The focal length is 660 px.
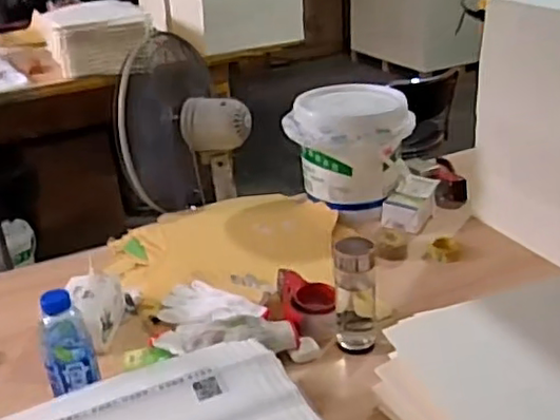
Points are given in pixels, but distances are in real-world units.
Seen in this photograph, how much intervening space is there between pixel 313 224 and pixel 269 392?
660 millimetres

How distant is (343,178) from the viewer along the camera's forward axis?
4.639ft

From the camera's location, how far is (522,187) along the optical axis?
4.229ft

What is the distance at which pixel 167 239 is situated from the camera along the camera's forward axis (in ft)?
4.475

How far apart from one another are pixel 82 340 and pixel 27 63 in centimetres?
210.7

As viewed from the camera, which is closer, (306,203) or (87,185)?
(306,203)

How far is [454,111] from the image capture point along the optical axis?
7.438 feet

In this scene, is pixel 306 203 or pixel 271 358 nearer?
pixel 271 358

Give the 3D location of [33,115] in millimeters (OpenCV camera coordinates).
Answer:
(-941, -360, 2534)

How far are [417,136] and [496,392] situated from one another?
1.678 metres

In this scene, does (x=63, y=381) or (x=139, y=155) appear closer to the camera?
(x=63, y=381)

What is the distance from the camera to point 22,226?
2588 mm

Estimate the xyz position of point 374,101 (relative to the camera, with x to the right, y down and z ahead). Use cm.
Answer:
(20.3, -23.2, 141.7)

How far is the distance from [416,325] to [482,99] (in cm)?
60.8

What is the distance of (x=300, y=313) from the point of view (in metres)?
1.103

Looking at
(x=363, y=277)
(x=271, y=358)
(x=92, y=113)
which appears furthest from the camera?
(x=92, y=113)

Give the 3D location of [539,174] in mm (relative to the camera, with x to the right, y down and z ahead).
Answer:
(487, -66, 1239)

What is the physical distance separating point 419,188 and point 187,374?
0.737 metres

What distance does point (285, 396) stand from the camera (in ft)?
2.761

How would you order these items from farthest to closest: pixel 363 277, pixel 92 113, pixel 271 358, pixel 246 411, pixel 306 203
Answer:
pixel 92 113 → pixel 306 203 → pixel 363 277 → pixel 271 358 → pixel 246 411

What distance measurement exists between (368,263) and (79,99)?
185.8cm

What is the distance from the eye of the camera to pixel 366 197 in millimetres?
1439

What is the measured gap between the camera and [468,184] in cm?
147.0
